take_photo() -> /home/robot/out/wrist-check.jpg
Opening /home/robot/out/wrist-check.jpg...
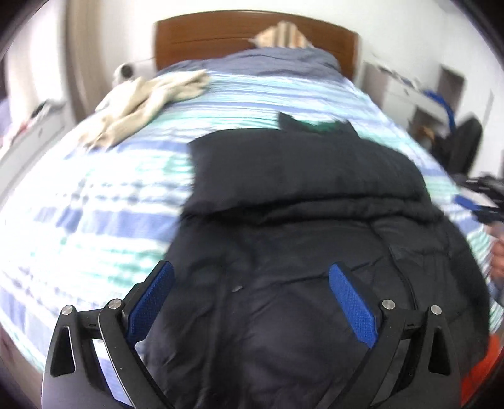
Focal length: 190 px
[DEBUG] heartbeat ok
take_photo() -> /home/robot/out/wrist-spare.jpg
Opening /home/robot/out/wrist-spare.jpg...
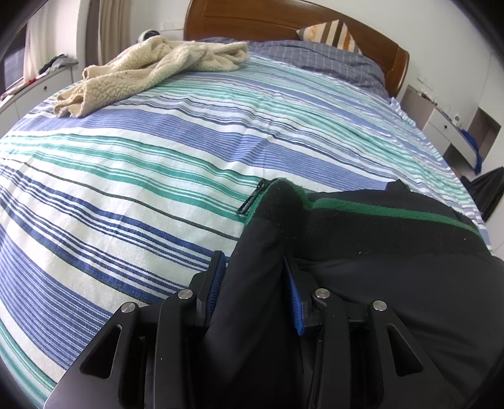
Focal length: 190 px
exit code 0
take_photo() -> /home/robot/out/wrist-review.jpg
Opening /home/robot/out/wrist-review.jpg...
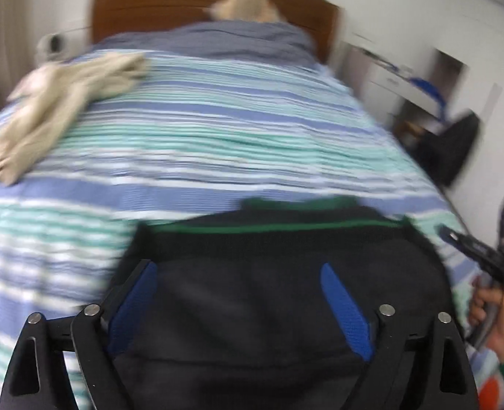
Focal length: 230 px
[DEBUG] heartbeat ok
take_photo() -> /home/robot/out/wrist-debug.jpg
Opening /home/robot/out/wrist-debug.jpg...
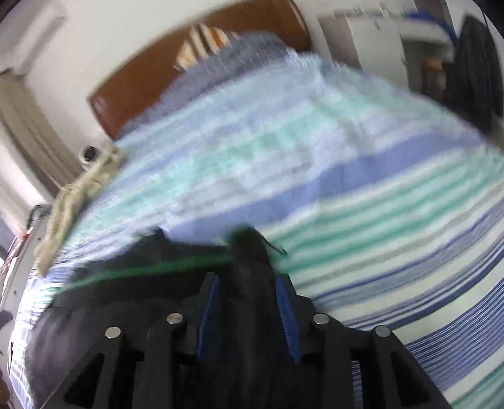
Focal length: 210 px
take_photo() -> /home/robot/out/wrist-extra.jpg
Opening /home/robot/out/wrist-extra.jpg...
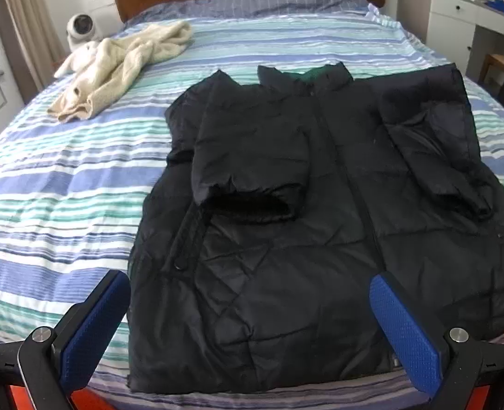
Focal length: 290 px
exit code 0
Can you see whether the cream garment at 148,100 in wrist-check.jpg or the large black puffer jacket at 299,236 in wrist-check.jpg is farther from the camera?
The cream garment is further away.
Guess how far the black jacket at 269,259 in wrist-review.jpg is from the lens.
Estimated at 24.5 centimetres.
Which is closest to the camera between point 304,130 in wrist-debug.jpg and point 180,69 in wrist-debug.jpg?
Point 304,130 in wrist-debug.jpg is nearer.
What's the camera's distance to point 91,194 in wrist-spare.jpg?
Point 91,194 in wrist-spare.jpg sits about 11.3 centimetres away.
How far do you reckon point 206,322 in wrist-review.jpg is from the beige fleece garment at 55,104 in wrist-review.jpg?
The distance is about 56.7 centimetres.
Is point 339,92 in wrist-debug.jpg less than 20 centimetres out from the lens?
No.
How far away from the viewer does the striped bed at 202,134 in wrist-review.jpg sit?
Maybe 44.3 centimetres.
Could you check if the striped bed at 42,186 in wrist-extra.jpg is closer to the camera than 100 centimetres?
Yes.
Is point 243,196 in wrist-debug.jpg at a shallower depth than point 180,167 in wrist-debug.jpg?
Yes.
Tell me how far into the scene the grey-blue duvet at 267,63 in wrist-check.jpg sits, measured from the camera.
It's roughly 107.1 centimetres from the lens.
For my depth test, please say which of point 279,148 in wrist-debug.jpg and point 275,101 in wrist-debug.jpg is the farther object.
Point 275,101 in wrist-debug.jpg is the more distant one.
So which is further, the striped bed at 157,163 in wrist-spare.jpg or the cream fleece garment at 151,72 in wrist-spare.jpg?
That's the cream fleece garment.
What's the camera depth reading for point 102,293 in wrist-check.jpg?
Estimated at 15.7 centimetres.
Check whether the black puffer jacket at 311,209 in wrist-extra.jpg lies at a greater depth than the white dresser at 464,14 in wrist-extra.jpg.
No.
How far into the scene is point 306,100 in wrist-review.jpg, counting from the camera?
It's 74.9 centimetres away.
